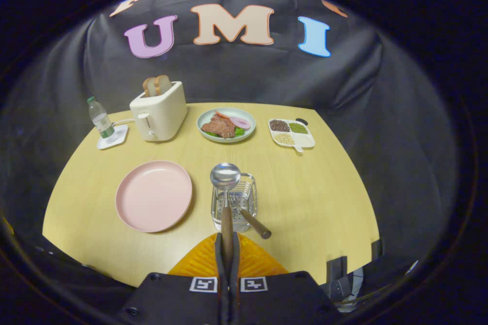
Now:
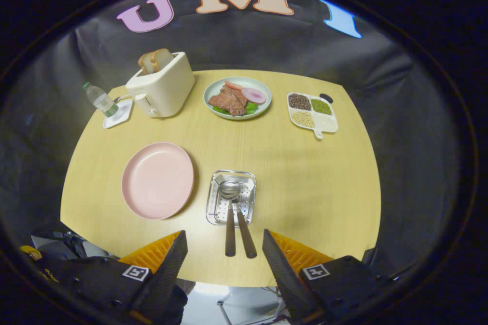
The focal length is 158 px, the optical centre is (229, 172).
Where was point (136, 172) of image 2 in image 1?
[131, 188]
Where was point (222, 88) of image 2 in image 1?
[213, 116]
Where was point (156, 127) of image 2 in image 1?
[152, 149]
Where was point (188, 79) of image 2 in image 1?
[182, 109]
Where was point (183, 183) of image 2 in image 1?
[181, 197]
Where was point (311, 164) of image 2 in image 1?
[297, 175]
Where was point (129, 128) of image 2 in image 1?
[124, 150]
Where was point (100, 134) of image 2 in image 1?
[93, 154]
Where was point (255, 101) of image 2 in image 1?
[241, 127]
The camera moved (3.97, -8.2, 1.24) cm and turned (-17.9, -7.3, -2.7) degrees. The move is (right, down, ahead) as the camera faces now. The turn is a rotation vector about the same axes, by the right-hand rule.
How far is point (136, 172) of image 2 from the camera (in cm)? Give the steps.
Same point in image 1: (131, 188)
Lens distortion: too large to triangulate
Depth ≈ 37.7 cm
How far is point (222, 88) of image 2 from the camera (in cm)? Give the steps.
Same point in image 1: (213, 116)
Lens distortion: too large to triangulate
Depth ≈ 43.9 cm
